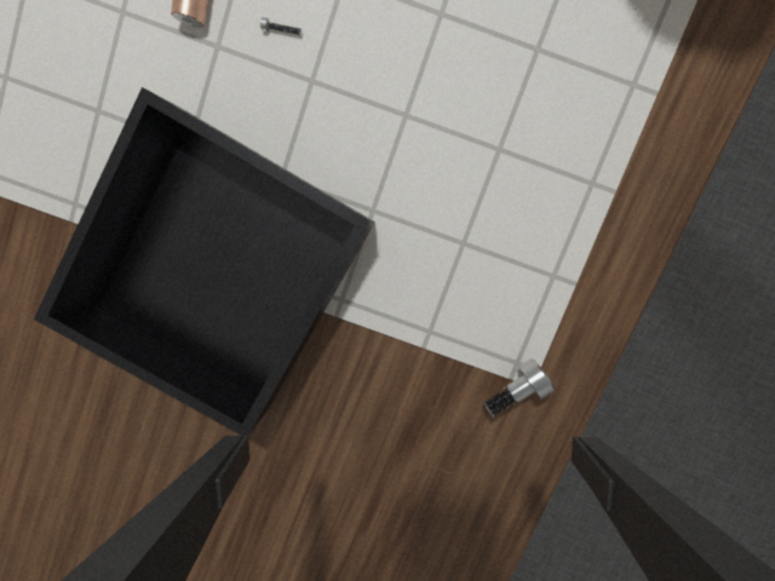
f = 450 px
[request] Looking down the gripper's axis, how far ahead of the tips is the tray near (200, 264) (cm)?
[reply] roughly 11.0 centimeters
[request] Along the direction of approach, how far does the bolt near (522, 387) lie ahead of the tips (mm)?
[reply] roughly 93 millimeters
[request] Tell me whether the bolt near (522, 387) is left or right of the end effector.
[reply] right
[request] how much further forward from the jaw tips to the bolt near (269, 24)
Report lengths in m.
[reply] roughly 0.112 meters
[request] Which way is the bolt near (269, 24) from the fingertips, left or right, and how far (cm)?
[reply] left by 6.2 centimeters
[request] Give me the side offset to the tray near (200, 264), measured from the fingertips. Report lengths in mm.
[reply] left by 102 millimeters
